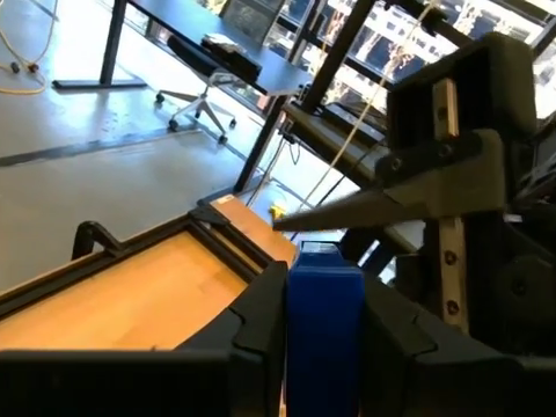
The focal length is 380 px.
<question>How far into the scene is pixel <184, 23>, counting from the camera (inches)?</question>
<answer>81.1 in.</answer>
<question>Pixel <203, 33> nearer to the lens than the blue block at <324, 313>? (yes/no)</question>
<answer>No.</answer>
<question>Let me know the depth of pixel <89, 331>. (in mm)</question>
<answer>458 mm.</answer>
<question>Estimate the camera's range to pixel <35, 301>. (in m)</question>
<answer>0.453 m.</answer>
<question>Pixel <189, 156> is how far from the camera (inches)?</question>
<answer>102.2 in.</answer>
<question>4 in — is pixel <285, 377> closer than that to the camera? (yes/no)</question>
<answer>Yes.</answer>
